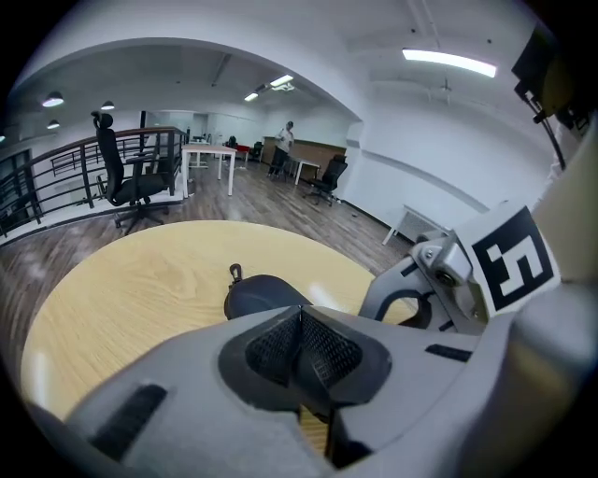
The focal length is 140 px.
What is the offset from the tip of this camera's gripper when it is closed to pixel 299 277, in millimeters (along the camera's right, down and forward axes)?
(-7, 10, 108)

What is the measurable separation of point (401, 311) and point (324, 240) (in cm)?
162.5

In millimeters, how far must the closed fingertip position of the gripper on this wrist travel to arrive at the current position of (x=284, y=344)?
39

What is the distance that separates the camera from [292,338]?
0.293 ft

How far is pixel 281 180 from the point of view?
408.3 cm

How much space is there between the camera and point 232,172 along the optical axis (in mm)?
2001

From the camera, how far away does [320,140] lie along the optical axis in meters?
3.71

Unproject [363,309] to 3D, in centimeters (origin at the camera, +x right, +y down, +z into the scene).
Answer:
(6.5, 7.3, 12.7)

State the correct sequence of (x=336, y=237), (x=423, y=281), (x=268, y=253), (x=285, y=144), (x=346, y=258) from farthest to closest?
1. (x=285, y=144)
2. (x=336, y=237)
3. (x=346, y=258)
4. (x=268, y=253)
5. (x=423, y=281)

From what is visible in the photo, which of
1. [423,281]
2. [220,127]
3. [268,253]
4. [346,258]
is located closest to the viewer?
[423,281]

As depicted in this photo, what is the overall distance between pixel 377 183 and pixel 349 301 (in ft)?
11.55

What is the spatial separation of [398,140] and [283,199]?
2787 mm

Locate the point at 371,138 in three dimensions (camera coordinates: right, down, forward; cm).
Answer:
(170.6, -233.6, 271.6)

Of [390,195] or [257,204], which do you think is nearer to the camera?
[257,204]

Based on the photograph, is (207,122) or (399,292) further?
(207,122)

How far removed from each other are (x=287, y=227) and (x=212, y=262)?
1654 mm

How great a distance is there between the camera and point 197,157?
341.0 cm

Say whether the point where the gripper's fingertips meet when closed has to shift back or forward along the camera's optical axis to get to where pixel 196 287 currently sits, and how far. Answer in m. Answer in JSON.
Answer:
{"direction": "forward", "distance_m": 0.040}

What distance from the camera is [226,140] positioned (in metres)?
4.68

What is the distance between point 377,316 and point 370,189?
11.845 feet

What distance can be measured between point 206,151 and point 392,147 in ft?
11.42

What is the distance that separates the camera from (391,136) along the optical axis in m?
2.36

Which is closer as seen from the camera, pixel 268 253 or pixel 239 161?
pixel 268 253

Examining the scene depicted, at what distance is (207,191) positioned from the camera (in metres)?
2.14

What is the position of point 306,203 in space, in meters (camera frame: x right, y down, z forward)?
(0.163, -0.683, 2.822)

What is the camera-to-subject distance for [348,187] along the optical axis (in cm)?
347.9

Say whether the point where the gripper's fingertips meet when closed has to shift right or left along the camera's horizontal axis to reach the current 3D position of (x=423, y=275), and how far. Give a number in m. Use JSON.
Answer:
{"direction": "right", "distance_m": 0.103}
